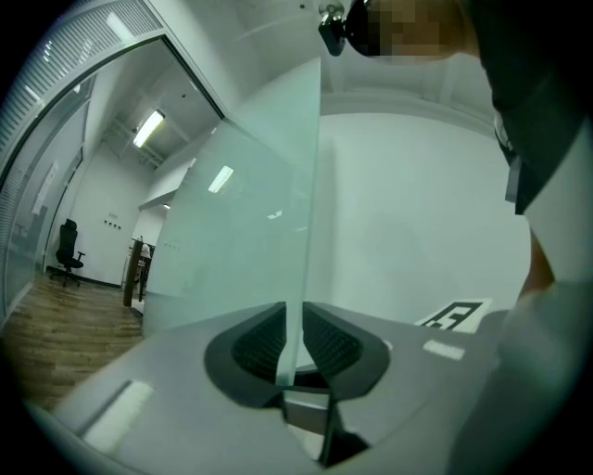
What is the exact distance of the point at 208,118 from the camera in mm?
1814

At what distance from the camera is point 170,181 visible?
5.948 feet

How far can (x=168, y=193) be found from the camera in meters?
1.701

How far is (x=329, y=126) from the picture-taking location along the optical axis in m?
0.832
